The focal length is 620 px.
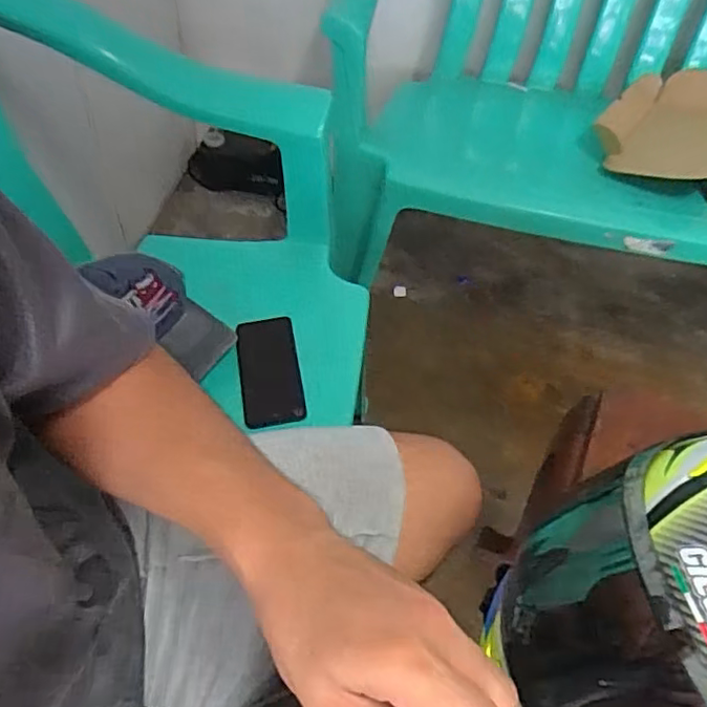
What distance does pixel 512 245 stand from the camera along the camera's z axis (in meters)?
1.473

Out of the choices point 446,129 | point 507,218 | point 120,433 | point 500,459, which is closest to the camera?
point 120,433

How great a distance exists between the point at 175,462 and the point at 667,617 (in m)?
0.288

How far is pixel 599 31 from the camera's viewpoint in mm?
1471

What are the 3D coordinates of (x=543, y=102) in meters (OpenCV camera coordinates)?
(0.388, -0.512, 1.258)

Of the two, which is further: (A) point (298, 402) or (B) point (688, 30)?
(B) point (688, 30)

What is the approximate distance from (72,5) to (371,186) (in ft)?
1.722

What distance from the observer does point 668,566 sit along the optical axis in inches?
13.95

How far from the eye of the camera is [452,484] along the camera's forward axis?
0.614 m

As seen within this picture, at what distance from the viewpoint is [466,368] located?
1.329 meters

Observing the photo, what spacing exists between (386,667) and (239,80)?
2.377ft

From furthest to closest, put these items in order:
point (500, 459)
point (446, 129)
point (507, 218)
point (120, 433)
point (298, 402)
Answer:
point (446, 129) > point (500, 459) > point (507, 218) > point (298, 402) > point (120, 433)

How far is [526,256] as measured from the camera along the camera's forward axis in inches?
58.02

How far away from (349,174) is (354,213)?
0.074 metres

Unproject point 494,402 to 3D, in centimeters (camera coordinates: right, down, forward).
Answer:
(29.0, 10.0, 126.9)

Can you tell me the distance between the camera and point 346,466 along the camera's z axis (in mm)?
594

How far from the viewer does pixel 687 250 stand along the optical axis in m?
1.026

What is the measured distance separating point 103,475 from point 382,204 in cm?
82.4

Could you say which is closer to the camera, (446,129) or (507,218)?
(507,218)

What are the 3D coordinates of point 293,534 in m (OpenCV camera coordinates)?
(-0.031, 0.092, 0.313)

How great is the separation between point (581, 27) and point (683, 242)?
0.790 m

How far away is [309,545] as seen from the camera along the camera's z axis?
1.016 ft

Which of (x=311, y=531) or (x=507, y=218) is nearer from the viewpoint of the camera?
(x=311, y=531)
